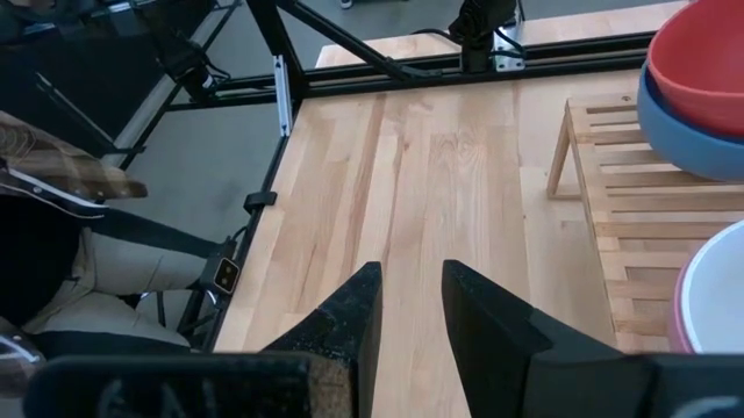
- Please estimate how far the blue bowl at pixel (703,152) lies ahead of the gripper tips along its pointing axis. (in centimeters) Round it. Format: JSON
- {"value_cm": 16}
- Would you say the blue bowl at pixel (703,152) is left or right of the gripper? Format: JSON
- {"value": "right"}
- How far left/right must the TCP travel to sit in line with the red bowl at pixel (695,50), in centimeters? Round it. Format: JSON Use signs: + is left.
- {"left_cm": -26}
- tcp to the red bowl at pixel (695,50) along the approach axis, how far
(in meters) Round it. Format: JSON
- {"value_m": 0.24}
